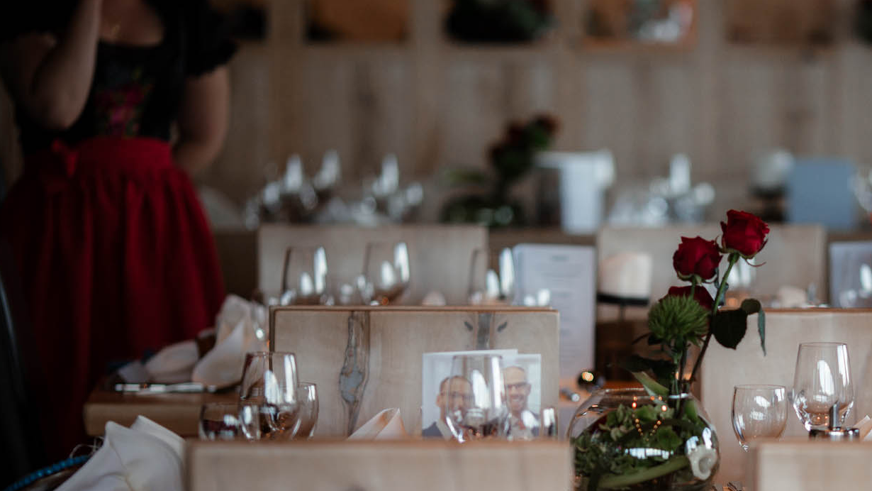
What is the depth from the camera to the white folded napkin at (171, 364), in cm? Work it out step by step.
Edges: (145, 362), (197, 362)
True size parallel to the image plane ≈ 8.4 cm
Size in the image = 197 - 145 = 52 px
Focal length ≈ 3370 px
Distance from the camera = focal length · true size / size in the image = 3370 · 8.4 / 52 = 544.4 cm
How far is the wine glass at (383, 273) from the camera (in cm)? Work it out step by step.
Edges: (386, 242), (386, 304)
True size parallel to the image plane ≈ 10.8 cm
Size in the image = 304 - 242 = 62 px
Distance from the camera = focal length · true size / size in the image = 3370 · 10.8 / 62 = 587.0 cm
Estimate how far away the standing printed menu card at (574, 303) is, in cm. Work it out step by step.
Edges: (566, 245), (566, 384)
True size parallel to the image plane ≈ 23.7 cm
Size in the image = 384 - 245 = 139 px
Distance from the camera = focal length · true size / size in the image = 3370 · 23.7 / 139 = 574.6 cm
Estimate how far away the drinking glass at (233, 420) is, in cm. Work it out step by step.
Edges: (199, 421), (260, 420)
True size parallel to the image plane ≈ 8.0 cm
Size in the image = √((260 - 199)² + (421 - 420)²) = 61 px
Distance from the camera = focal length · true size / size in the image = 3370 · 8.0 / 61 = 442.0 cm
